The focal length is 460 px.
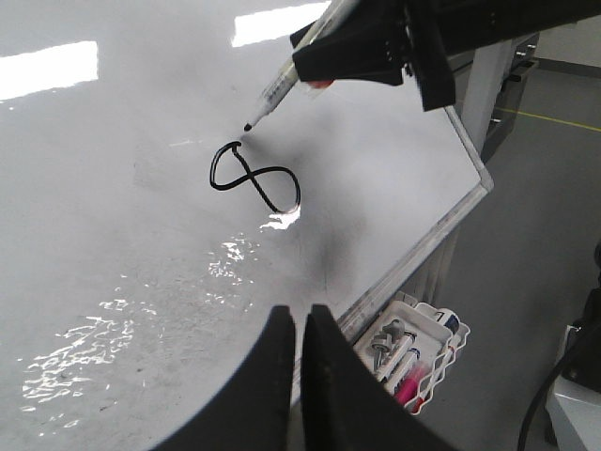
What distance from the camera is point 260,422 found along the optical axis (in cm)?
6.6

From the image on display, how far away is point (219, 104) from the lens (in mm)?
364

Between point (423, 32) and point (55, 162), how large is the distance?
0.747ft

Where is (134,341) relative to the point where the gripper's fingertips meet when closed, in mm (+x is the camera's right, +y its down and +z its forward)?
(-95, 44, 151)

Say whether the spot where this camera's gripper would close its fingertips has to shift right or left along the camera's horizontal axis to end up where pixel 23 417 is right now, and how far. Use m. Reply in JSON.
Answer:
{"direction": "left", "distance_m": 0.132}

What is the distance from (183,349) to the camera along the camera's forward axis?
284mm

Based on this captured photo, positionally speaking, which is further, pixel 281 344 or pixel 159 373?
pixel 159 373

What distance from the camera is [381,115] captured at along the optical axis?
1.683 feet

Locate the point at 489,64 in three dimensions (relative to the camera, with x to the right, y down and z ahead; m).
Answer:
(0.242, -0.182, 0.598)

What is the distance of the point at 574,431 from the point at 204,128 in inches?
17.35

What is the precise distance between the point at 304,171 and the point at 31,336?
0.240 meters

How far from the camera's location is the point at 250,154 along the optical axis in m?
0.370

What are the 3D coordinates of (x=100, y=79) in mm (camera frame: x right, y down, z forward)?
(-131, -83, 303)

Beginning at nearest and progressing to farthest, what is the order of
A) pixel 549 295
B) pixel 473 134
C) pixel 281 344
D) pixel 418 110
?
pixel 281 344 < pixel 418 110 < pixel 473 134 < pixel 549 295

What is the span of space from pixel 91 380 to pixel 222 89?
22.7 centimetres

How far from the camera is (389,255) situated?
448 mm

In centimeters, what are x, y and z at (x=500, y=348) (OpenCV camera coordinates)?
(68.0, 48.1, 158.9)

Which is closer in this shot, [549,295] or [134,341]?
[134,341]

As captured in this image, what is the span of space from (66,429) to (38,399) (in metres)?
0.021

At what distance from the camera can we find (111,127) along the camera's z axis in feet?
0.978

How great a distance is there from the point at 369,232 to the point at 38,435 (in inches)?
11.81

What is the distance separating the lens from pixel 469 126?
0.643m

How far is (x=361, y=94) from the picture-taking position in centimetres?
49.8

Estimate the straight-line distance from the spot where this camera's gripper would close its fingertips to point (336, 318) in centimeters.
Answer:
26.8

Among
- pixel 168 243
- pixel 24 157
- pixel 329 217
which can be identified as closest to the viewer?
pixel 24 157

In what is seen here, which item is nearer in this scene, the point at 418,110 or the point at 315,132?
the point at 315,132

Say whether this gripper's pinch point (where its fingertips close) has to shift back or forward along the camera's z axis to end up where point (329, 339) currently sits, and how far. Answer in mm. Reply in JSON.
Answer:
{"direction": "back", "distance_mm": 23}
